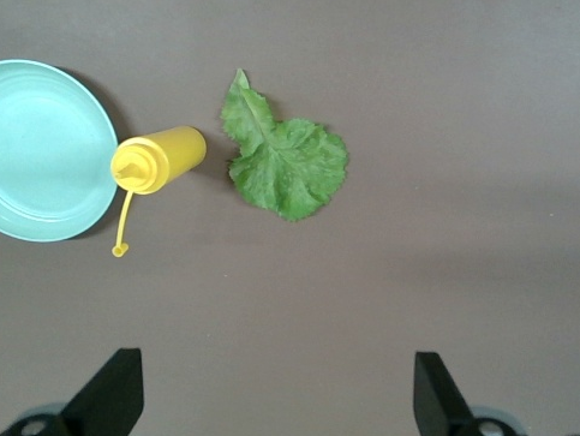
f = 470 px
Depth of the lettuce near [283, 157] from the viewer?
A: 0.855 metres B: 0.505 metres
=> B
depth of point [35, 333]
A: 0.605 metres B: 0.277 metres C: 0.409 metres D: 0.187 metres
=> A
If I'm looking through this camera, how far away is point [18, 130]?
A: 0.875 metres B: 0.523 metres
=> B
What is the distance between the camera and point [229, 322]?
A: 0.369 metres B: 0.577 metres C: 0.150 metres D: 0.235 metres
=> B
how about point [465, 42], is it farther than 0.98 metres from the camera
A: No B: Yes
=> A
